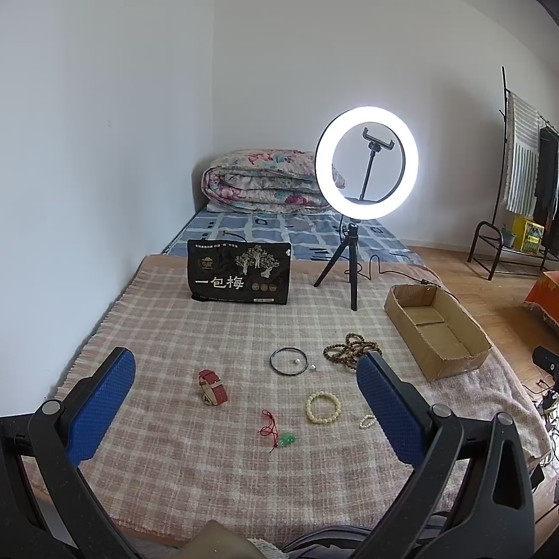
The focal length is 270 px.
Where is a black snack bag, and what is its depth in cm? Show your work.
Pixel: (226, 270)
Opposite edges: (187, 269), (289, 273)
Span in pixels = √((289 − 187)² + (273 − 269)²) = 102 px
Actual span ≈ 23.5 cm
Distance = focal length × actual span ÷ span in pixels = 270 × 23.5 ÷ 102 = 62.2 cm
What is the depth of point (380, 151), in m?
1.605
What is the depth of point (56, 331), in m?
0.410
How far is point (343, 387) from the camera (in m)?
0.412
